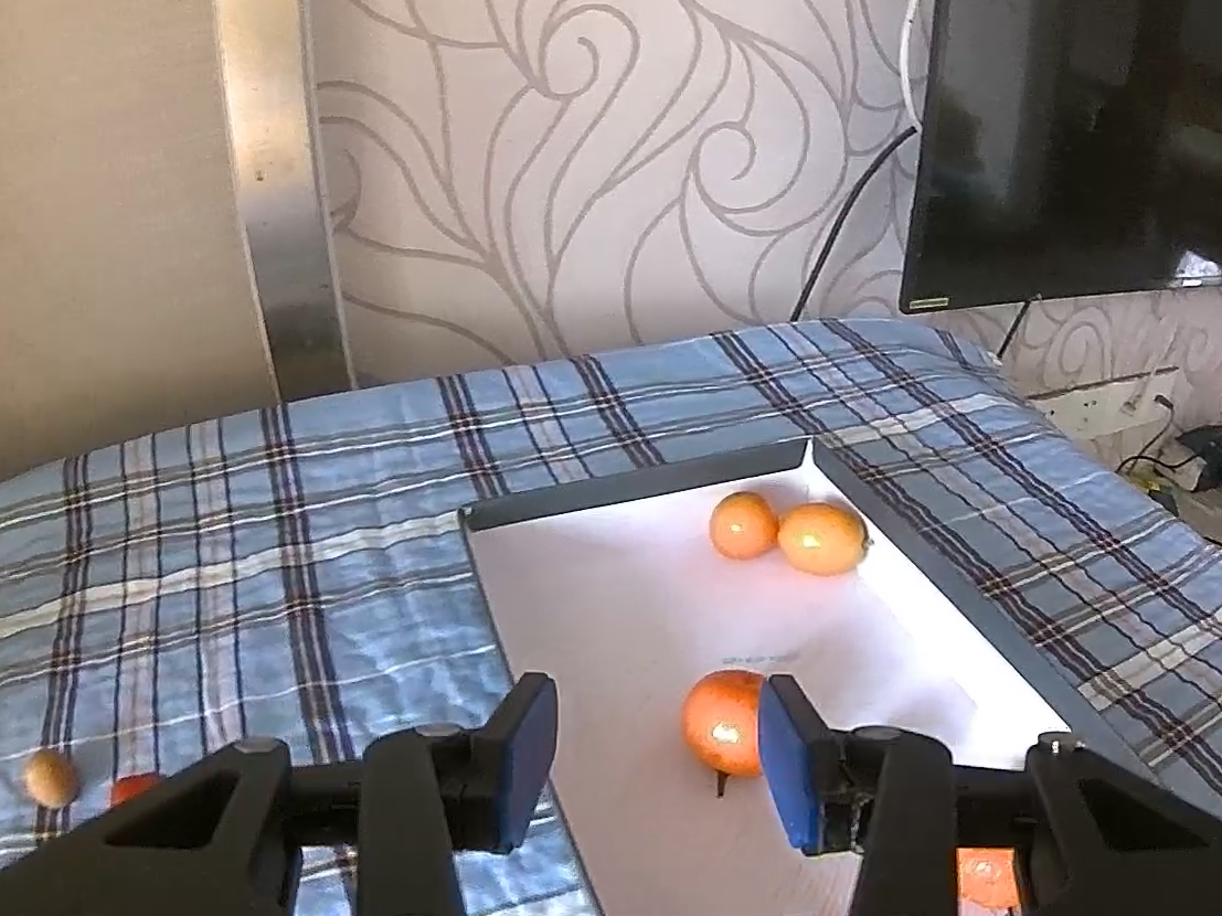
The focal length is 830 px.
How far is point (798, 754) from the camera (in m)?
0.109
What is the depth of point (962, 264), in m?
0.665
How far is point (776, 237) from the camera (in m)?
0.683
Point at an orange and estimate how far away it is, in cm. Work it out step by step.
Pixel: (817, 533)
Edge pixels: (778, 539), (865, 539)
Span in pixels = 865 - 778 = 87 px
Real span ≈ 3.9 cm
Depth = focal length * real span / span in pixels = 830 * 3.9 / 87 = 37.2 cm
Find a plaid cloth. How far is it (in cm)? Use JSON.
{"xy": [142, 603], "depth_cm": 34.2}
